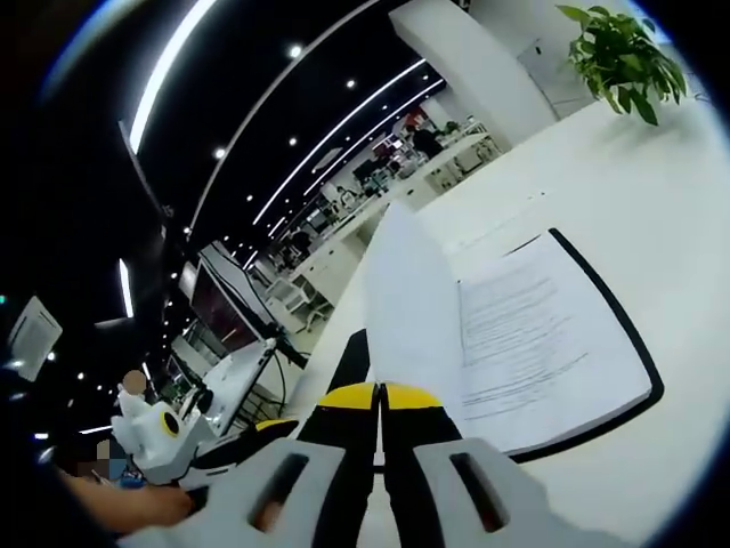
From the camera, how far is the point at (347,352)?
51.4 cm
I'm trying to figure out if the point at (216,285) or the printed page at pixel (536,331) is closer to the camera. Which?
the printed page at pixel (536,331)
How much farther from the viewer is the point at (270,93) than the point at (503,277)?
164.8 cm
I want to know how far the point at (418,139) is from the camera.
381.1 cm
Does the point at (491,227) fall at a range of less than 70 cm from the camera?
yes
Is the point at (301,412) less than 72 cm from the camera?
yes
Calculate the distance from the printed page at pixel (536,331) to the point at (301,412).
45.5 cm
Estimate the true distance between the point at (491,227) and the point at (270,93).
292.2 cm
